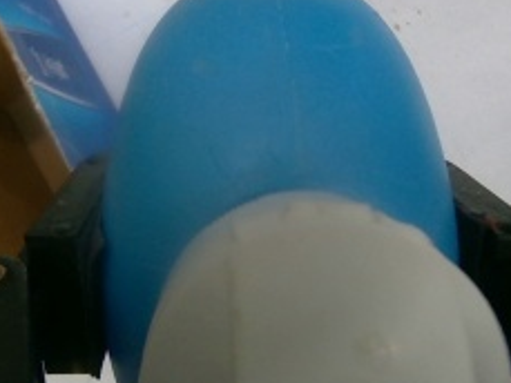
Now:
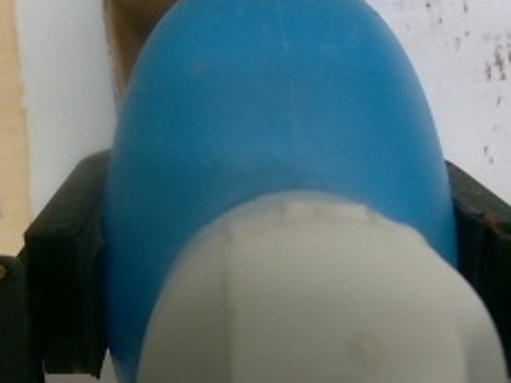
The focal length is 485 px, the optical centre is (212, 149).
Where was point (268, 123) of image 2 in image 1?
moved
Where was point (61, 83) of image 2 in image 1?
out of view
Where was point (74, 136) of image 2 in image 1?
out of view
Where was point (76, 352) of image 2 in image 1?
on the gripper
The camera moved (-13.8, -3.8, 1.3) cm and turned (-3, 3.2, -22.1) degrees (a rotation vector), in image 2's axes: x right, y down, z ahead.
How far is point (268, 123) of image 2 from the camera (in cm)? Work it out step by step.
Match in image 1: it moved, so can't triangulate
Depth ≈ 7.3 cm
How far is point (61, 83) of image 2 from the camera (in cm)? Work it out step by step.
Match in image 1: out of view, so can't triangulate
Depth ≈ 43.2 cm
